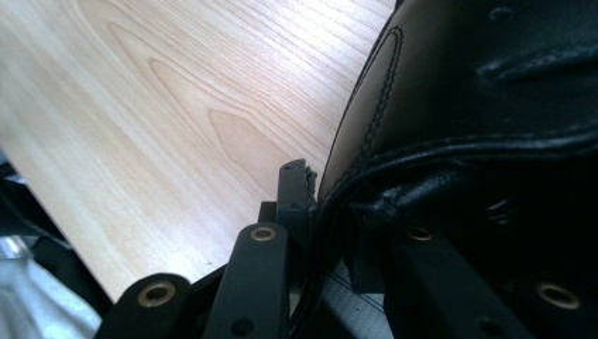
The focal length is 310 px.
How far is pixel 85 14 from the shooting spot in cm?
21.9

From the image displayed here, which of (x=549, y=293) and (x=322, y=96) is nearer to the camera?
(x=549, y=293)

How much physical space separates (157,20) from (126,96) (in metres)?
0.054

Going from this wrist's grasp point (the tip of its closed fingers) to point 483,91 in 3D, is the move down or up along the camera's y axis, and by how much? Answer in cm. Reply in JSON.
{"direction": "up", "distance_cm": 2.2}

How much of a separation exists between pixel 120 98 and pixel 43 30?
10.0cm

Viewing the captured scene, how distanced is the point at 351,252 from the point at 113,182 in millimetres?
175

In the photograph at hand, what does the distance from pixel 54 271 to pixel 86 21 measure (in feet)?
0.590

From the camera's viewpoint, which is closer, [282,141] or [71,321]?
[282,141]

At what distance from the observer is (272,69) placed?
0.560ft

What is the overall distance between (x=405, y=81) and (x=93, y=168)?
0.678 feet

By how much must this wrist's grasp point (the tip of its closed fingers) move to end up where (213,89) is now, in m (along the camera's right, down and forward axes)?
(-0.059, -0.053, 0.068)

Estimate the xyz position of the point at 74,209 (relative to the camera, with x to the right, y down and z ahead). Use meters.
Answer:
(-0.149, 0.027, 0.202)

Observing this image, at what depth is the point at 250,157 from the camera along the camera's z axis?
0.169 metres

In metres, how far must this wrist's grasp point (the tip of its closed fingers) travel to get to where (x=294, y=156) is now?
0.052

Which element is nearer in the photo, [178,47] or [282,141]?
[282,141]

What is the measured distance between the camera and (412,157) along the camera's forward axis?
61 mm

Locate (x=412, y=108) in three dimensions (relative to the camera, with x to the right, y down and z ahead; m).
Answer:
(0.025, -0.013, 0.066)

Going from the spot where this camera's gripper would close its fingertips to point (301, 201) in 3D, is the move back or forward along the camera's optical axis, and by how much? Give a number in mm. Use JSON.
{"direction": "back", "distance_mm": 25}

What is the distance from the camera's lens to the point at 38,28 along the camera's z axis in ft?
0.759

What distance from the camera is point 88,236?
0.196 m

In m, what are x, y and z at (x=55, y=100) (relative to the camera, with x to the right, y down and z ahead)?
(-0.174, -0.049, 0.218)

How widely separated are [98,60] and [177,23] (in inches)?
2.59

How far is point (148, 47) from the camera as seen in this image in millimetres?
198

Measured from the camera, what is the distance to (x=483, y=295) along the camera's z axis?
5.4 cm

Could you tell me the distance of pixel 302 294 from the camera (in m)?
0.087

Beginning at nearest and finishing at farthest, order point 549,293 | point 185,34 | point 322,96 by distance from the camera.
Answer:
point 549,293, point 322,96, point 185,34

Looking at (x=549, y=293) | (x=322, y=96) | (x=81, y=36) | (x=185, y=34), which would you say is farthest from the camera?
(x=81, y=36)
